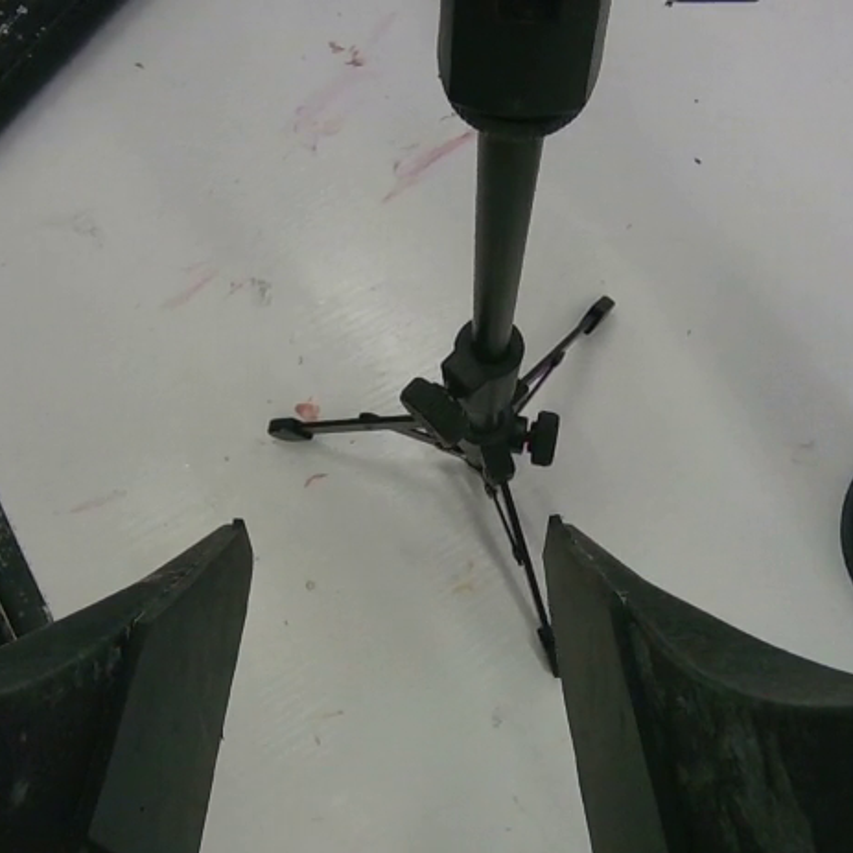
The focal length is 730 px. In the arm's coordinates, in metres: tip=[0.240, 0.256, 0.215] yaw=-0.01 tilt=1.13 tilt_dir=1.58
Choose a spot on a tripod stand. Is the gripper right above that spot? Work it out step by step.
Tripod stand: pixel (518, 59)
Spot straight below the gripper: (433, 597)
Offset right in the image ≈ 0.021 m
Offset up in the image ≈ 0.051 m
Image right, in the arm's axes = (cos(yaw), sin(yaw)) = (cos(-0.01), sin(-0.01)) = (1.000, -0.010)
Image up, in the arm's axes = (-sin(yaw), cos(yaw)) = (0.010, 1.000)
Move = offset right × image right + offset up × image up = 0.021 × (1.000, -0.010) + 0.051 × (0.010, 1.000) = (0.022, 0.051) m
Target = tip + move = (0.240, 0.256) + (0.022, 0.051) = (0.262, 0.307) m
Length of the move = √(0.022² + 0.051²) = 0.056 m
Lined up (within 0.02 m)? 0.056 ≥ 0.02, so no
